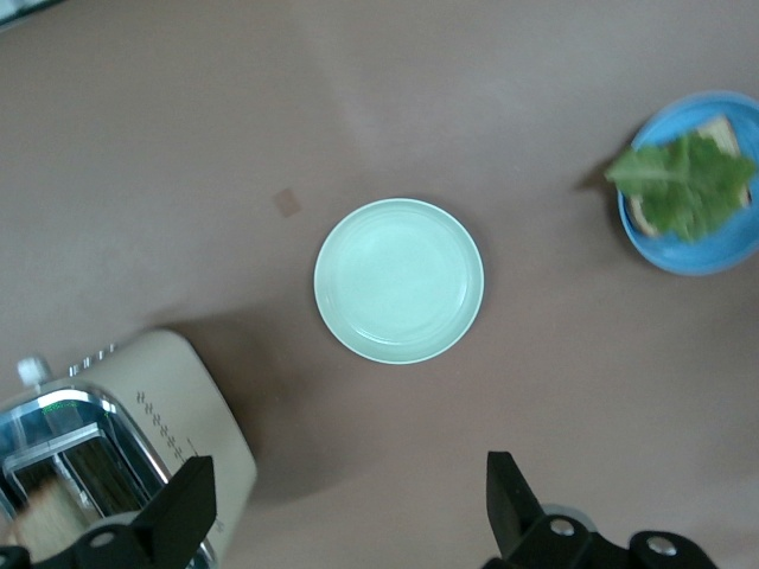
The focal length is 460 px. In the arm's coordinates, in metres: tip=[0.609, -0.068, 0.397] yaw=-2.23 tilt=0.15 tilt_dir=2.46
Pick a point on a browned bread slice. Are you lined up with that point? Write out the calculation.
Browned bread slice: pixel (42, 511)
Where the gripper would land: (375, 264)
Error right in the image ≈ -0.299 m
Error up in the image ≈ -0.181 m
Image right, in the arm's axes = (cos(yaw), sin(yaw)) = (cos(-2.23), sin(-2.23)) = (-0.612, -0.790)
Image up, in the arm's axes = (-sin(yaw), cos(yaw)) = (0.790, -0.612)
Move = error right * image right + error up * image up = -0.299 * (-0.612, -0.790) + (-0.181) * (0.790, -0.612) = (0.040, 0.347) m
Target = tip + move = (0.609, -0.068) + (0.040, 0.347) = (0.649, 0.279) m
Distance to move = sqrt(0.040^2 + 0.347^2) = 0.349 m
Lined up (within 0.02 m)? 0.349 >= 0.02, so no
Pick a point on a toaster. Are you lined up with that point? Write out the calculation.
Toaster: pixel (131, 440)
Where the gripper would land: (375, 264)
Error right in the image ≈ -0.220 m
Error up in the image ≈ -0.124 m
Image right, in the arm's axes = (cos(yaw), sin(yaw)) = (cos(-2.23), sin(-2.23)) = (-0.612, -0.790)
Image up, in the arm's axes = (-sin(yaw), cos(yaw)) = (0.790, -0.612)
Move = error right * image right + error up * image up = -0.220 * (-0.612, -0.790) + (-0.124) * (0.790, -0.612) = (0.037, 0.250) m
Target = tip + move = (0.609, -0.068) + (0.037, 0.250) = (0.646, 0.182) m
Distance to move = sqrt(0.037^2 + 0.250^2) = 0.253 m
Lined up (within 0.02 m)? 0.253 >= 0.02, so no
